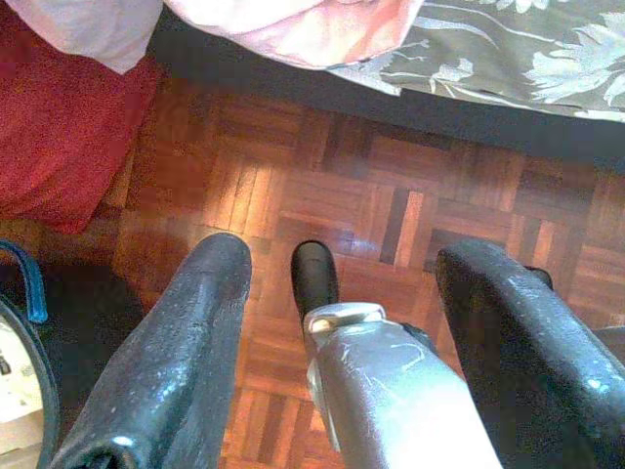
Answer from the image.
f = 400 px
Measured point to point, the parquet floor at 322,186 and the spot at pixel 413,252 are 19 centimeters apart.
Relative to the camera, the spot at pixel 401,169 sits at a depth of 65 centimeters.
The camera's distance to the spot at pixel 374,83 comes out to 42 centimeters.
Of the spot at pixel 376,18 and the spot at pixel 413,252, the more distant from the viewpoint is the spot at pixel 413,252.
Along the camera's viewing axis, the parquet floor at 322,186 is 66 centimeters out.
The spot at pixel 212,112 appears at a camera distance of 65 centimeters.
The 3D distance between the spot at pixel 401,169 and the spot at pixel 374,83 comes to 25 centimeters.
